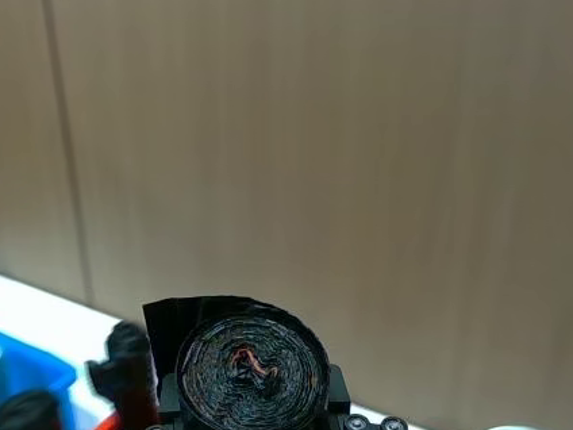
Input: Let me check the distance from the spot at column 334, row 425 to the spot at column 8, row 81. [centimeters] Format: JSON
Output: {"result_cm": 62.8}
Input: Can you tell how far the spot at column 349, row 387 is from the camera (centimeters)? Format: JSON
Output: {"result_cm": 54.8}
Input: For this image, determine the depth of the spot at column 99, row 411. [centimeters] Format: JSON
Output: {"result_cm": 52.5}
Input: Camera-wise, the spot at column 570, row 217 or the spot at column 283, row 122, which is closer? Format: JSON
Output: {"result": "spot at column 570, row 217"}
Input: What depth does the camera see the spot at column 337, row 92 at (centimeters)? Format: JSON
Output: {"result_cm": 44.8}
